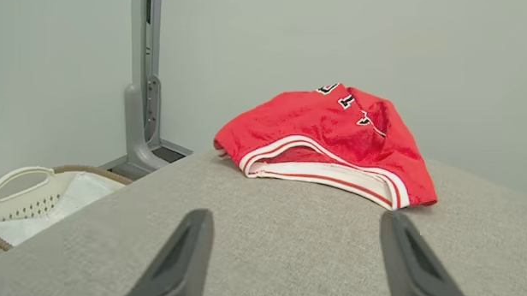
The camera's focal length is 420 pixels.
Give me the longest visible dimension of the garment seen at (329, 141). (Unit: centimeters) It's about 21.0 cm long.
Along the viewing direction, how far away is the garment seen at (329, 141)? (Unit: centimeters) Roughly 45.2 cm from the viewpoint.
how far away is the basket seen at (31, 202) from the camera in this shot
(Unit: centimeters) Approximately 72.7 cm.
